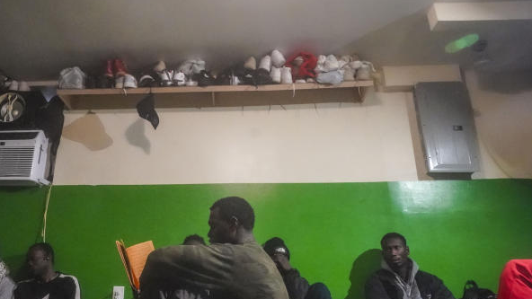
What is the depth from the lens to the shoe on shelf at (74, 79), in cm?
380.1
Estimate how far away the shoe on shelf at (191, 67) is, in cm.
378.3
